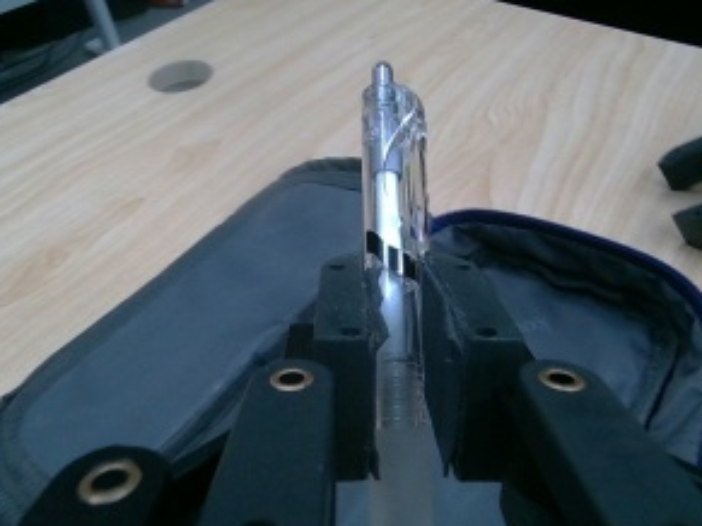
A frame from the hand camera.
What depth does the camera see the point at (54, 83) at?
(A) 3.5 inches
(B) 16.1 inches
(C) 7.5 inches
B
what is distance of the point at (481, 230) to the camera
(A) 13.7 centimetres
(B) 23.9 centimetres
B
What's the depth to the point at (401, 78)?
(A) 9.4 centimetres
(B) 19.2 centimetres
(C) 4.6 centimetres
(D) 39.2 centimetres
D
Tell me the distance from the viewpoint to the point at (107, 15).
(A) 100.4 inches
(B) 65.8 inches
B
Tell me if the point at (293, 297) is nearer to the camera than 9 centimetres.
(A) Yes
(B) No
B
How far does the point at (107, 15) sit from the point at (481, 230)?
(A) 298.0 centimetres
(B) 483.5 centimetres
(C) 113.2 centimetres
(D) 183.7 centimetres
D
